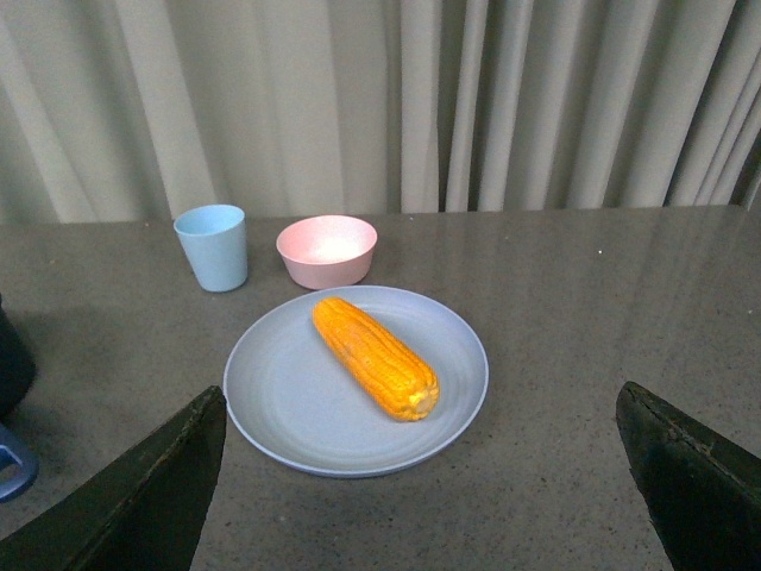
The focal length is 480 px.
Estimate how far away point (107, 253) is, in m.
0.642
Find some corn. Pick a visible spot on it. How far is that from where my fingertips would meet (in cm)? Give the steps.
Where the fingertips would meet: at (417, 397), depth: about 10.0 cm
Corn: at (373, 356), depth: about 38.8 cm
Forward = object depth - fingertip depth = 38.8 - 10.0 = 28.8 cm
Right of the fingertips: about -1.3 cm
Down from the fingertips: about 3.1 cm
Straight-line distance = sqrt(forward^2 + right^2 + down^2) = sqrt(28.8^2 + (-1.3)^2 + 3.1^2) = 29.0 cm
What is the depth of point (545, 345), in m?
0.469
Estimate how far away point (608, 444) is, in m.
0.368
